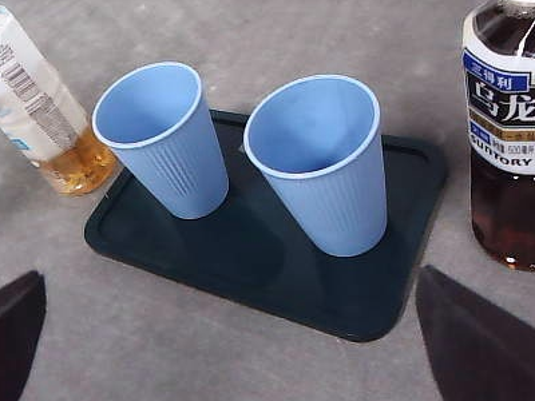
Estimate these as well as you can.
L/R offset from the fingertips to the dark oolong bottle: 13.4 cm right.
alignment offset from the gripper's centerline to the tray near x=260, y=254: 2.1 cm right / 16.1 cm down.
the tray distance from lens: 43.7 cm.
